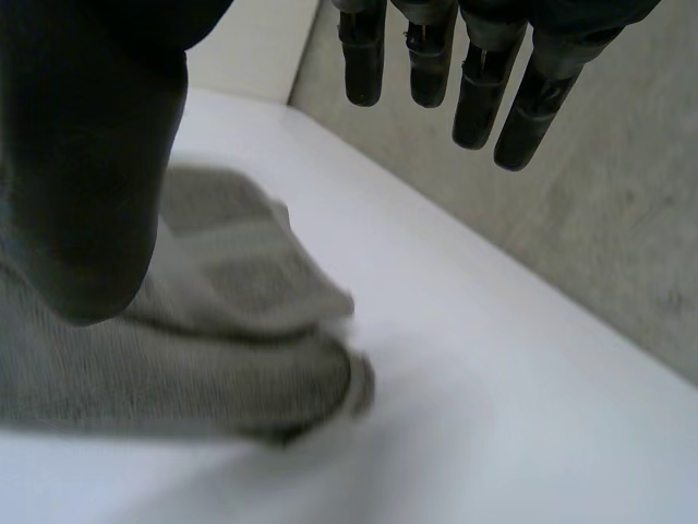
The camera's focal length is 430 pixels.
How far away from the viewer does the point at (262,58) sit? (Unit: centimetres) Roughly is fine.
It's roughly 83 centimetres from the lens.
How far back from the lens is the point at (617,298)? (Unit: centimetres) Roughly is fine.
56 centimetres from the camera.
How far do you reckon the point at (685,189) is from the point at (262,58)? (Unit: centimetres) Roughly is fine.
~72 centimetres
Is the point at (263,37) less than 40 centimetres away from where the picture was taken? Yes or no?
no
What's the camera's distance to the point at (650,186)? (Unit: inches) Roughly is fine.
Roughly 20 inches from the viewpoint.
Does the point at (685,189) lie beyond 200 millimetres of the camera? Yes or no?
yes
